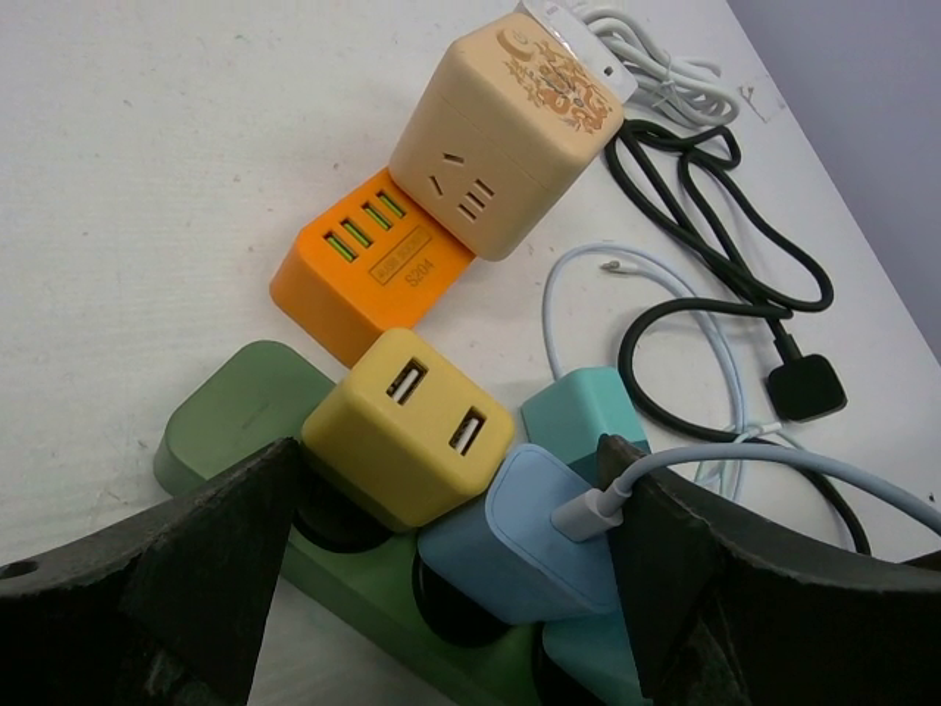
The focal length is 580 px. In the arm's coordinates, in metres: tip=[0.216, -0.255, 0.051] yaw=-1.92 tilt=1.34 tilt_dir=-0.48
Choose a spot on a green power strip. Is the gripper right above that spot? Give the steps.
Green power strip: at (259, 397)
Spot straight below the gripper: (448, 452)
Gap right in the image ≈ -0.044 m
Gap up in the image ≈ 0.017 m
Image right, in the arm's axes = (cos(yaw), sin(yaw)) = (cos(-1.92), sin(-1.92)) = (-0.342, -0.940)
Image up, in the arm's axes = (-sin(yaw), cos(yaw)) = (0.940, -0.342)
Move = gap right × image right + gap up × image up = -0.044 × (-0.342, -0.940) + 0.017 × (0.940, -0.342) = (0.031, 0.036) m
Target = tip + move = (0.216, -0.255) + (0.031, 0.036) = (0.247, -0.219) m
Distance to move = √(0.031² + 0.036²) = 0.048 m
Lined up (within 0.02 m)? 0.048 ≥ 0.02, so no
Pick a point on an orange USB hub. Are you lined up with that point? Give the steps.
Orange USB hub: at (363, 271)
Spot straight below the gripper: (448, 452)
Gap right in the image ≈ -0.019 m
Gap up in the image ≈ 0.067 m
Image right, in the arm's axes = (cos(yaw), sin(yaw)) = (cos(-1.92), sin(-1.92)) = (-0.342, -0.940)
Image up, in the arm's axes = (-sin(yaw), cos(yaw)) = (0.940, -0.342)
Move = gap right × image right + gap up × image up = -0.019 × (-0.342, -0.940) + 0.067 × (0.940, -0.342) = (0.069, -0.005) m
Target = tip + move = (0.216, -0.255) + (0.069, -0.005) = (0.285, -0.260) m
Distance to move = √(0.069² + (-0.005)²) = 0.069 m
Lined up (within 0.02 m)? 0.069 ≥ 0.02, so no
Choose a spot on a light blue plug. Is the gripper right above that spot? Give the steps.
Light blue plug: at (497, 550)
Spot straight below the gripper: (448, 452)
Gap right in the image ≈ 0.009 m
Gap up in the image ≈ -0.025 m
Image right, in the arm's axes = (cos(yaw), sin(yaw)) = (cos(-1.92), sin(-1.92)) = (-0.342, -0.940)
Image up, in the arm's axes = (-sin(yaw), cos(yaw)) = (0.940, -0.342)
Move = gap right × image right + gap up × image up = 0.009 × (-0.342, -0.940) + (-0.025) × (0.940, -0.342) = (-0.027, 0.000) m
Target = tip + move = (0.216, -0.255) + (-0.027, 0.000) = (0.189, -0.255) m
Distance to move = √((-0.027)² + 0.000²) = 0.027 m
Lined up (within 0.02 m)? 0.027 ≥ 0.02, so no
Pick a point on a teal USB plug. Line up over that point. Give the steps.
Teal USB plug: at (585, 405)
Spot straight below the gripper: (448, 452)
Gap right in the image ≈ 0.066 m
Gap up in the image ≈ 0.034 m
Image right, in the arm's axes = (cos(yaw), sin(yaw)) = (cos(-1.92), sin(-1.92)) = (-0.342, -0.940)
Image up, in the arm's axes = (-sin(yaw), cos(yaw)) = (0.940, -0.342)
Move = gap right × image right + gap up × image up = 0.066 × (-0.342, -0.940) + 0.034 × (0.940, -0.342) = (0.009, -0.074) m
Target = tip + move = (0.216, -0.255) + (0.009, -0.074) = (0.225, -0.329) m
Distance to move = √(0.009² + (-0.074)²) = 0.075 m
Already lined up (within 0.02 m)? 0.075 ≥ 0.02, so no
